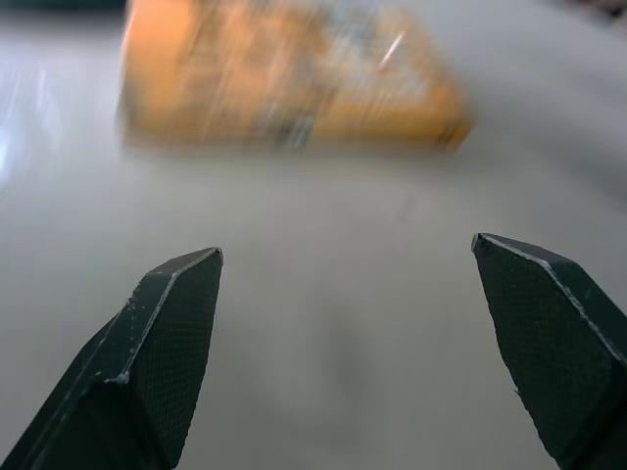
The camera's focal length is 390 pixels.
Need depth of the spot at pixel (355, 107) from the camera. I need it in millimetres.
242 mm
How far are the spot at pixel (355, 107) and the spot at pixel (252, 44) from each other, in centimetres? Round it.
8 cm
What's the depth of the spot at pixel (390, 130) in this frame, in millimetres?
256 mm
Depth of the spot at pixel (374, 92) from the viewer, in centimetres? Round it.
26 cm
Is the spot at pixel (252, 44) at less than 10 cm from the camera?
no
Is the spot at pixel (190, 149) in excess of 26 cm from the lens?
no
